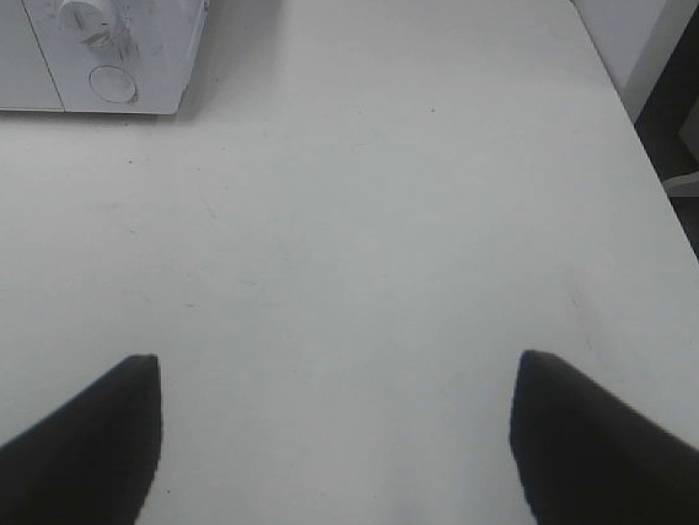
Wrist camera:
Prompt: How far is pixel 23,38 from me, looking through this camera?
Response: Approximately 0.446 m.

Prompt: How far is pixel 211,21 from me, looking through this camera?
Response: Approximately 0.621 m.

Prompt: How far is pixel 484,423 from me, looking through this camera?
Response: Approximately 0.373 m.

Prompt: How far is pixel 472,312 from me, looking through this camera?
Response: Approximately 0.421 m.

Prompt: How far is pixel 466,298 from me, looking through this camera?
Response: Approximately 0.428 m.

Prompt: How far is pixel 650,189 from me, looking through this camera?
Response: Approximately 0.505 m.

